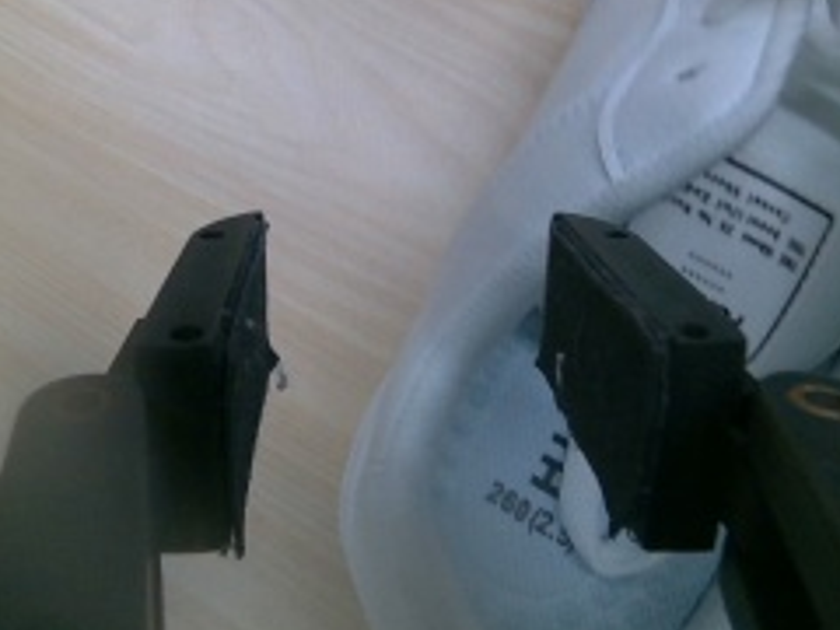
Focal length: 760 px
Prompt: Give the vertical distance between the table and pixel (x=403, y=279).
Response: Approximately 0.000 m.

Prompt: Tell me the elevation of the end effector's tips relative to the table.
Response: Approximately 0.103 m.

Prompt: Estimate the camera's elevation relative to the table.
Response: Approximately 0.215 m.

